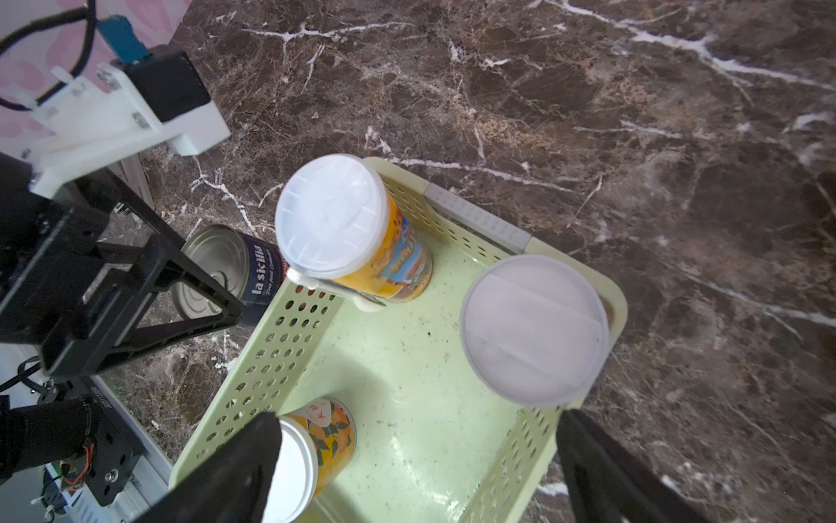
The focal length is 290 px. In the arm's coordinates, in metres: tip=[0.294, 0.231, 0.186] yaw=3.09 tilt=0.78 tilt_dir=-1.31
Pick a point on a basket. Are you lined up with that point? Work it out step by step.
Basket: at (454, 454)
Going straight down, the gripper lands at: (472, 381)
Error right in the picture ≈ -0.018 m
Error up in the picture ≈ -0.055 m
Picture right, in the arm's axes = (cos(yaw), sin(yaw)) = (cos(3.09), sin(3.09)) = (-0.999, 0.052)
Picture up, in the arm's axes = (-sin(yaw), cos(yaw)) = (-0.052, -0.999)
Move = error right · picture right + error up · picture up = -0.018 · (-0.999, 0.052) + (-0.055) · (-0.052, -0.999) = (0.021, 0.054) m
New position = tip + move = (0.294, 0.231) + (0.021, 0.054) = (0.315, 0.285) m
Length of the move = √(0.021² + 0.054²) = 0.058 m
Lined up (within 0.02 m)? 0.058 ≥ 0.02, so no
